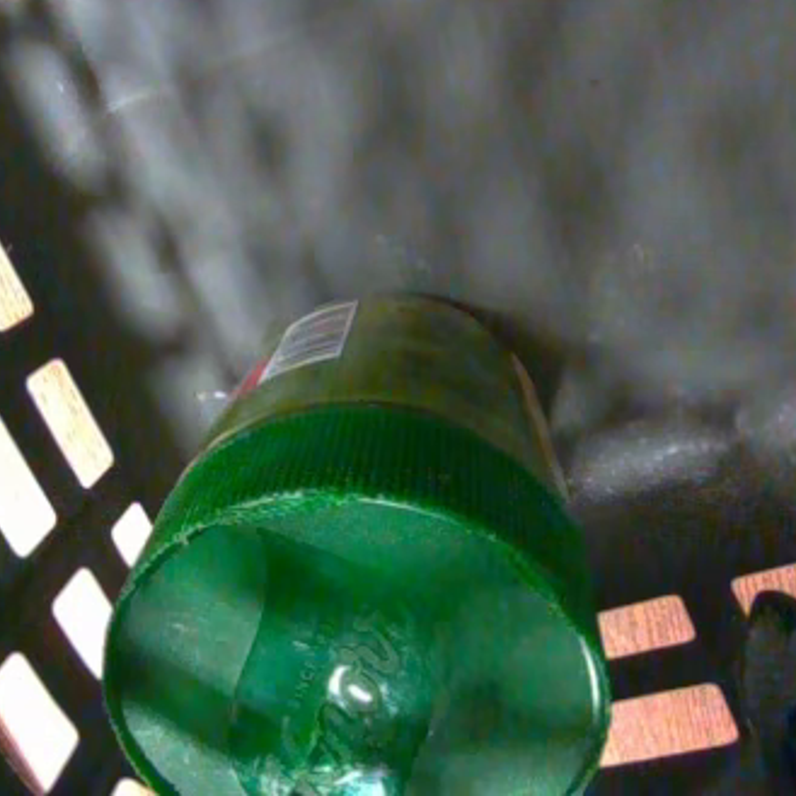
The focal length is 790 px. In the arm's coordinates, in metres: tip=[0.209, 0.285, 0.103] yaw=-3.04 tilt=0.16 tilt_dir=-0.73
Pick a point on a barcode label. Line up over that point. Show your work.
Barcode label: at (313, 344)
Where the gripper would land: (350, 631)
Offset right in the image ≈ -0.012 m
Offset up in the image ≈ 0.020 m
Image right, in the arm's axes = (cos(yaw), sin(yaw)) = (cos(-3.04), sin(-3.04)) = (-0.995, -0.101)
Image up, in the arm's axes = (-sin(yaw), cos(yaw)) = (0.101, -0.995)
Move = offset right × image right + offset up × image up = -0.012 × (-0.995, -0.101) + 0.020 × (0.101, -0.995) = (0.014, -0.019) m
New position = tip + move = (0.209, 0.285) + (0.014, -0.019) = (0.223, 0.266) m
Length of the move = √(0.014² + (-0.019)²) = 0.024 m
Lined up to begin with (within 0.02 m)? 0.024 ≥ 0.02, so no
